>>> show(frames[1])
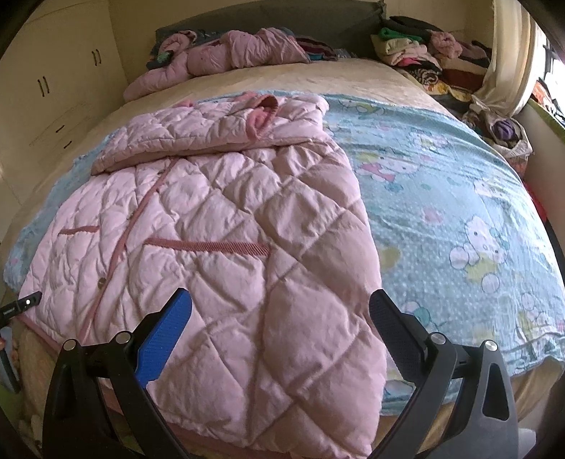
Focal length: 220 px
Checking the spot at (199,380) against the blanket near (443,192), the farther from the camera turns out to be the blanket near (443,192).
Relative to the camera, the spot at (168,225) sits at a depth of 22 cm.
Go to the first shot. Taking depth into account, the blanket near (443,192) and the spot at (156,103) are 123 cm apart.
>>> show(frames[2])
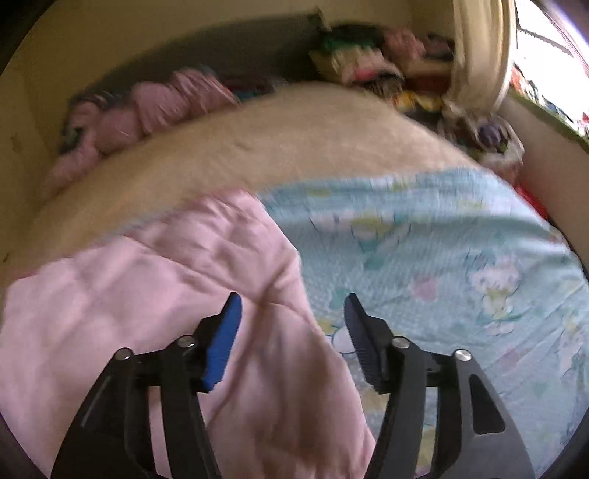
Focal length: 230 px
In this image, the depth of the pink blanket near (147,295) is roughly 13 cm.
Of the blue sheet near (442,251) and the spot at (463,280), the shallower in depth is the spot at (463,280).
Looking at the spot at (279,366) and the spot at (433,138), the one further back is the spot at (433,138).
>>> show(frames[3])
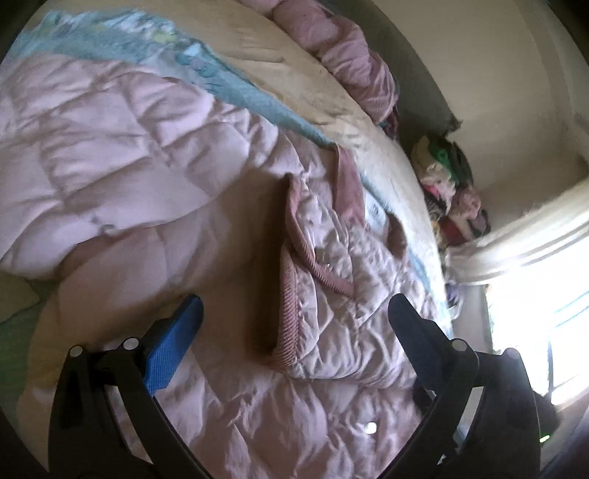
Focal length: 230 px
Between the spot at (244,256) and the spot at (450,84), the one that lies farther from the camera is the spot at (450,84).
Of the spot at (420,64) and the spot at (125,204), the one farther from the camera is the spot at (420,64).
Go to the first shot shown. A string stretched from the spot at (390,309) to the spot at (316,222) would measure 12 cm.
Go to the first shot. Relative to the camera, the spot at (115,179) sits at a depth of 30 cm.
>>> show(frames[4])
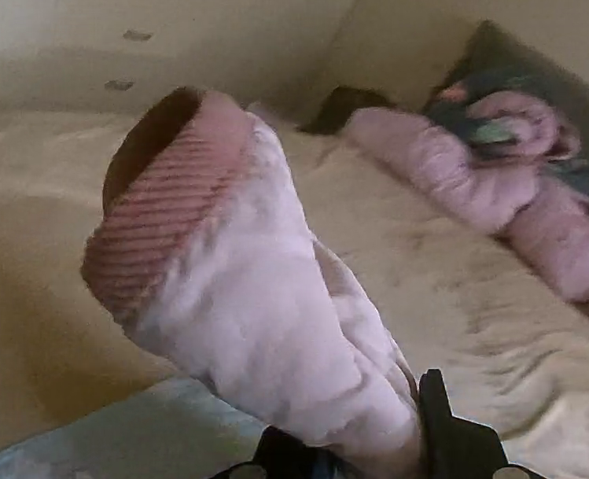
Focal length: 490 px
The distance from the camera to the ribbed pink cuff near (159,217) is 6 cm.
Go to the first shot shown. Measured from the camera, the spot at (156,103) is 86 cm away.
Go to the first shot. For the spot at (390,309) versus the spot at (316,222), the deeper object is the spot at (316,222).
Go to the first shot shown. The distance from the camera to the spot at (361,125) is 41 cm.
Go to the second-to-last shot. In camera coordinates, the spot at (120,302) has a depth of 7 cm.
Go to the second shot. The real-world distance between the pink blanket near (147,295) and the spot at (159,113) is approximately 102 cm.
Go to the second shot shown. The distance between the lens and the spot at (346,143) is 41 cm.
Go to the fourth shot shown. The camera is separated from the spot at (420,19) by 219 cm.
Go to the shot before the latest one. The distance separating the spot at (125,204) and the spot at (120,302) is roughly 5 cm.
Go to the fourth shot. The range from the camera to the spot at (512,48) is 180 cm.
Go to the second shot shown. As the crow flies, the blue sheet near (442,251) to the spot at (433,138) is 38 cm.
